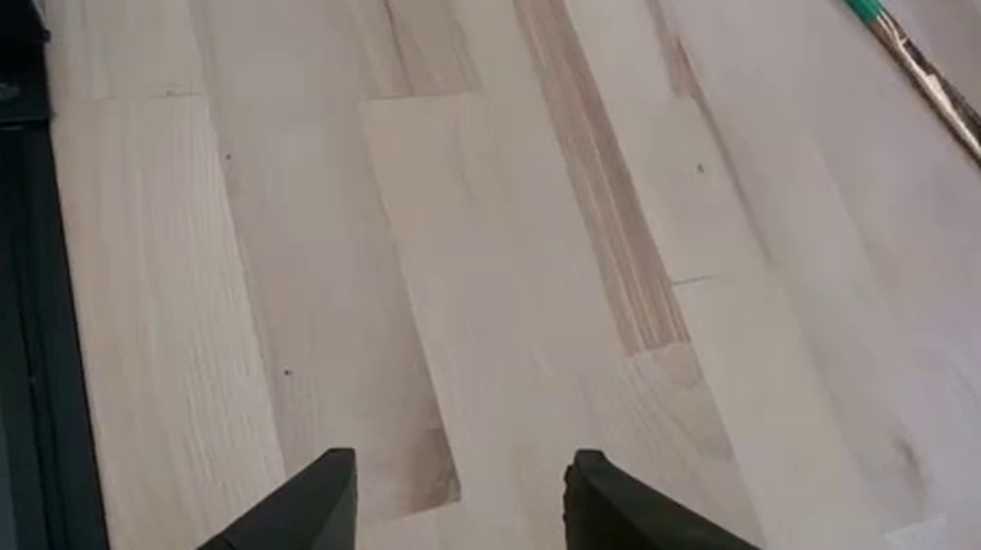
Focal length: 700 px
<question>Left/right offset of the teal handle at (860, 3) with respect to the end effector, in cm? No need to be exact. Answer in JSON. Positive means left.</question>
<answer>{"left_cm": -20}</answer>
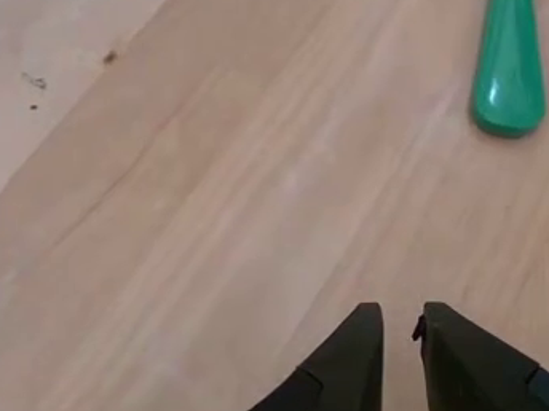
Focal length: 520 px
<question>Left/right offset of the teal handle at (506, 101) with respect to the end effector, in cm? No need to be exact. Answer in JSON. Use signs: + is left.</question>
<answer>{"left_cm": -4}</answer>
